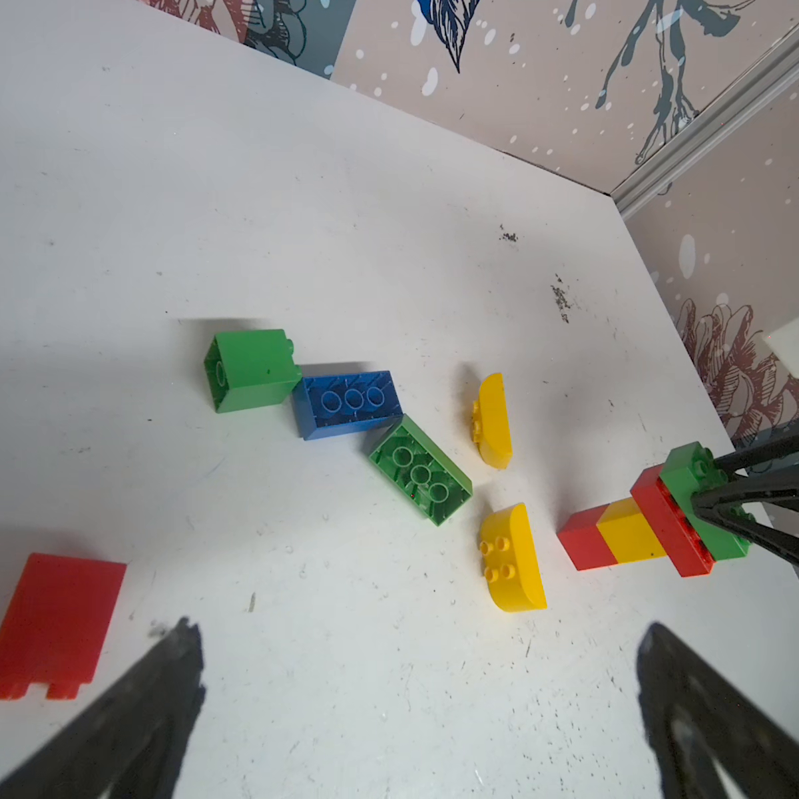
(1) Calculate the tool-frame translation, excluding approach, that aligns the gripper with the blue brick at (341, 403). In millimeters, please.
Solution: Left: 46mm / down: 45mm
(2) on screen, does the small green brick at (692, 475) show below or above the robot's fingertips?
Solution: Above
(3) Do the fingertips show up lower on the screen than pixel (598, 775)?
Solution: No
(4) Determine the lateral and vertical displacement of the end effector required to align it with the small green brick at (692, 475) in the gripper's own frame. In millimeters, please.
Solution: Right: 175mm / down: 85mm
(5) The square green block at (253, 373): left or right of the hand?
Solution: Left
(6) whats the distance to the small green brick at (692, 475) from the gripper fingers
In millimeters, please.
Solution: 257mm
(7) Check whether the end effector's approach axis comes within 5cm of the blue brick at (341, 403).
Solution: No
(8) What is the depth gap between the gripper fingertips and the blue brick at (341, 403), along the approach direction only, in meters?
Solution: 0.183m
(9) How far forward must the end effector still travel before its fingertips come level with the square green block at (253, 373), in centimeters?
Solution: 15.5cm
